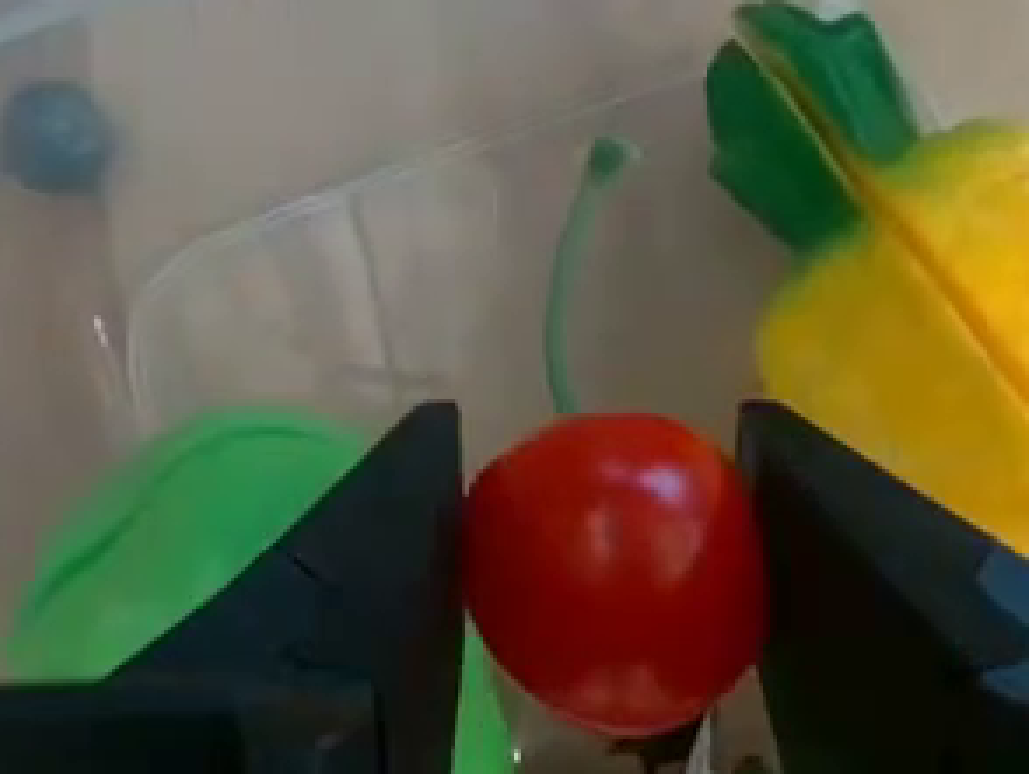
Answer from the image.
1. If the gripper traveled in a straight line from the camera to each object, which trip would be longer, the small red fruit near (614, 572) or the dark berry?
the dark berry
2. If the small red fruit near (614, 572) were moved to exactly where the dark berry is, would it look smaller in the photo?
yes
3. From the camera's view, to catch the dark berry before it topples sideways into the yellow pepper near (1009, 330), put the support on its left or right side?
right
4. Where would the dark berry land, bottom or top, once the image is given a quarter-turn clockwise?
top
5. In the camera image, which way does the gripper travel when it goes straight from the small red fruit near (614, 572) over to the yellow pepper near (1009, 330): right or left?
right
